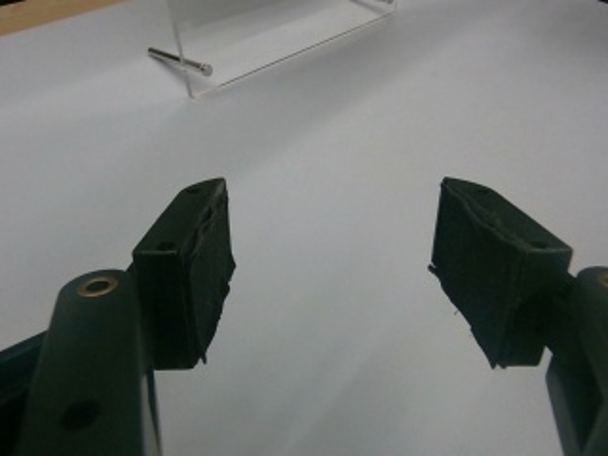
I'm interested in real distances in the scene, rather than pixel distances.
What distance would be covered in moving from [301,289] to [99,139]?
15.7 cm

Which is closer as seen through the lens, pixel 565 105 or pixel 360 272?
pixel 360 272

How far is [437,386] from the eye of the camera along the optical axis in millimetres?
166

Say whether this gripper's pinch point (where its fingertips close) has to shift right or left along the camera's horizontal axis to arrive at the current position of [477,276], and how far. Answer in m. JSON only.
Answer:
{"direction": "right", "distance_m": 0.031}

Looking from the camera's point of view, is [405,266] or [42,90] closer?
[405,266]

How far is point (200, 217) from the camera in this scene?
0.087m

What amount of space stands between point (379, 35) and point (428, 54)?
0.049 m

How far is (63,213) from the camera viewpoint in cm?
20.9

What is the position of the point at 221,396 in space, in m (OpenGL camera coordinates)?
(-0.031, -0.064, -0.157)

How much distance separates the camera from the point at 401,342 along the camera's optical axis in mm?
177

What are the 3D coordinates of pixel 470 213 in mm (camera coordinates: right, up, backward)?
(36, 3, -89)

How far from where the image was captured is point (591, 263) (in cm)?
21.6

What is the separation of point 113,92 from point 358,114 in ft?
0.551

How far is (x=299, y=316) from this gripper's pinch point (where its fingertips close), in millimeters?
86

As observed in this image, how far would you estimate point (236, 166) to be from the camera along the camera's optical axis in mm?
242

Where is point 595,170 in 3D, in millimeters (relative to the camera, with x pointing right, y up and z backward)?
(194, 38, -270)

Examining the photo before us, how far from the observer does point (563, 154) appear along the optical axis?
0.914 feet

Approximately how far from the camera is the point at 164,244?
0.252ft

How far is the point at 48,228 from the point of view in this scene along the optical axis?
20.1 centimetres

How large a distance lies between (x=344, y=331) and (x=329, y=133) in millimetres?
140

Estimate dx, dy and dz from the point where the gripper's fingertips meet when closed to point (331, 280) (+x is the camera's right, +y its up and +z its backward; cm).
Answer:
(0.7, -2.9, -8.8)

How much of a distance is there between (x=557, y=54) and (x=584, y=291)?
408 mm

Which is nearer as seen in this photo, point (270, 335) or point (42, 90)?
point (270, 335)

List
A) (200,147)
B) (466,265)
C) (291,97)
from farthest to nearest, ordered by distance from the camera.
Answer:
(291,97) > (200,147) > (466,265)

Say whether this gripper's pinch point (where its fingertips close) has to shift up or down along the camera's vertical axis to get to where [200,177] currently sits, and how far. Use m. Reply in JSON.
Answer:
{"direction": "up", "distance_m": 0.024}

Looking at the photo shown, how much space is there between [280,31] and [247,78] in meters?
0.083

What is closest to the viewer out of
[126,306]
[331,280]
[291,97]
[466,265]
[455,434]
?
[126,306]
